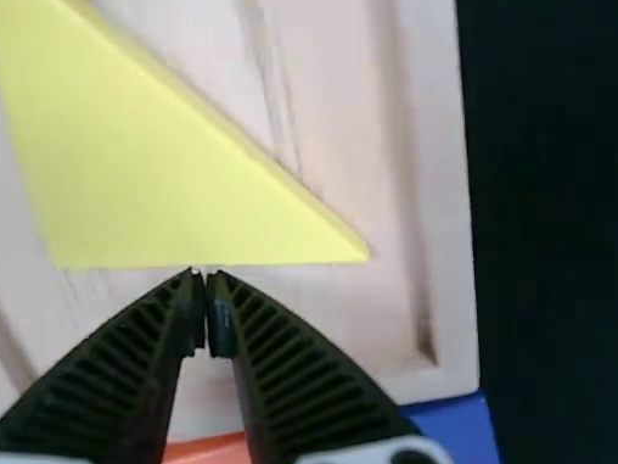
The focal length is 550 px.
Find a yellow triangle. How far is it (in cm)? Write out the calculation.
Pixel: (142, 178)
Endpoints: (42, 233), (175, 76)
Span in the image = √((175 - 42)² + (233 - 76)²) = 206 px
Physical span ≈ 4.6 cm
Depth = focal length × physical span / span in the image = 550 × 4.6 / 206 = 12.3 cm
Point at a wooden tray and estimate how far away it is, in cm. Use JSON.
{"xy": [315, 33], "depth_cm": 10.7}
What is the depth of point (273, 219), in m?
0.121
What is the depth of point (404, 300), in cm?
13.6
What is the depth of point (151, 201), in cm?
11.9
